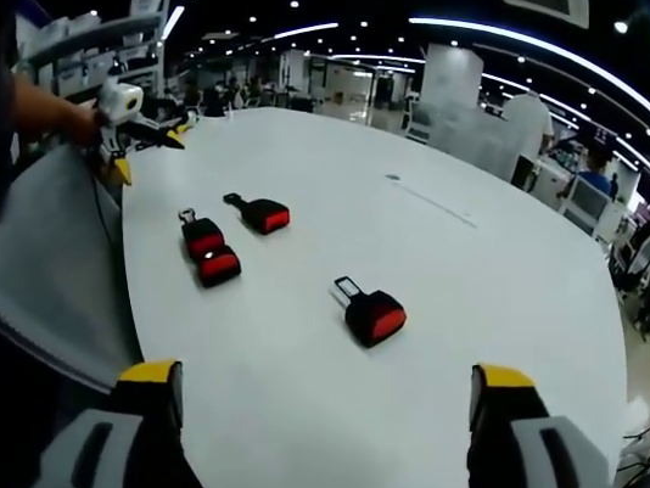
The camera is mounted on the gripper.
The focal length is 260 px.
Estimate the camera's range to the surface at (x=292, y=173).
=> Approximately 586 mm.
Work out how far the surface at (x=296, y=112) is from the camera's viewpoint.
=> Approximately 1560 mm.
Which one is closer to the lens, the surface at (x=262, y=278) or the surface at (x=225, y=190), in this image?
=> The surface at (x=262, y=278).
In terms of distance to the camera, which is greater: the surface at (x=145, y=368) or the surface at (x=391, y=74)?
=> The surface at (x=391, y=74).
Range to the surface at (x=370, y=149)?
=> Approximately 870 mm.
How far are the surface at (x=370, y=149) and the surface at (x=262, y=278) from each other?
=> Approximately 730 mm.
